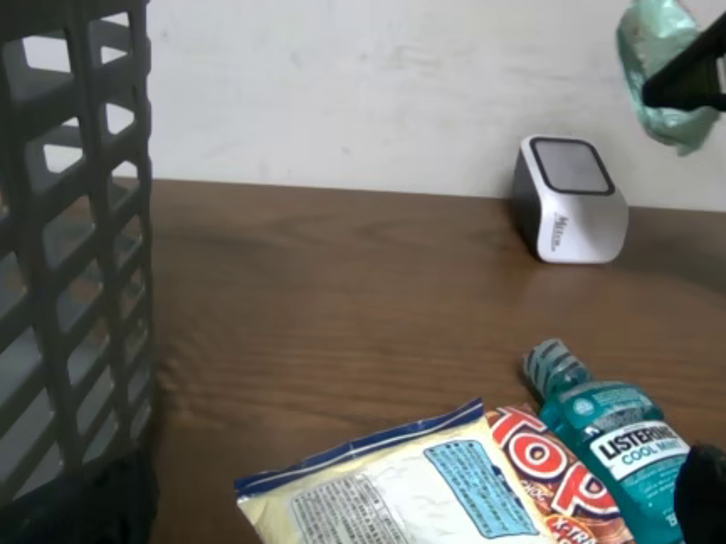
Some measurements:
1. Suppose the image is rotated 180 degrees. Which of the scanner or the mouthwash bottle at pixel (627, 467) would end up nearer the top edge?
the mouthwash bottle
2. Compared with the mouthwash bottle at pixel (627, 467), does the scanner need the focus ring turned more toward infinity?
yes
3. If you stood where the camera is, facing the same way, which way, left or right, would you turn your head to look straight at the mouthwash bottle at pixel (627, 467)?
right
